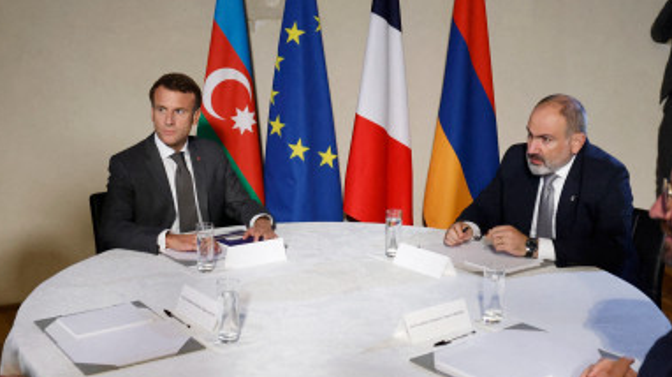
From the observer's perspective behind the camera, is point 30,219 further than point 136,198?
Yes

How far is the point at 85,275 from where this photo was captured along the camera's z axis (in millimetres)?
2035

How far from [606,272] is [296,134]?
2.11 m

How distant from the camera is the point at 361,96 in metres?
4.05

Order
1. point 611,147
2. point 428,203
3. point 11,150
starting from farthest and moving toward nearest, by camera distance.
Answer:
point 611,147
point 428,203
point 11,150

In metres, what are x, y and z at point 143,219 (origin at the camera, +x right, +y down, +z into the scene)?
(-0.77, 0.12, 2.71)

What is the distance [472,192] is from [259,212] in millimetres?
1857

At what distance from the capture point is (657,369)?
4.05 feet

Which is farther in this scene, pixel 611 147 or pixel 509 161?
pixel 611 147

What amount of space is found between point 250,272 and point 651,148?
13.3 ft

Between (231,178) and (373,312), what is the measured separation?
129 centimetres

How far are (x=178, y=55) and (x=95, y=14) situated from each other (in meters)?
0.51

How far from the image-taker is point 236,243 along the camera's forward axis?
237 cm

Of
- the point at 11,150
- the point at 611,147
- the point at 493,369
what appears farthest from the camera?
the point at 611,147

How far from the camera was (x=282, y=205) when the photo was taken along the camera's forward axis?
4008 mm

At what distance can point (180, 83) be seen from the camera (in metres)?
2.68

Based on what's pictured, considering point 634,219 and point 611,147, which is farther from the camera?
point 611,147

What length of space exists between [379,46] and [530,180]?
1569mm

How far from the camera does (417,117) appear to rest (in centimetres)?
463

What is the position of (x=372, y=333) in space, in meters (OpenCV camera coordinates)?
(0.08, 0.34, 1.66)

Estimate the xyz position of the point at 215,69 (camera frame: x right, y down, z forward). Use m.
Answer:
(-0.66, -0.65, 3.73)

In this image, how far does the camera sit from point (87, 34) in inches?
145

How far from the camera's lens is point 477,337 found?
1654mm
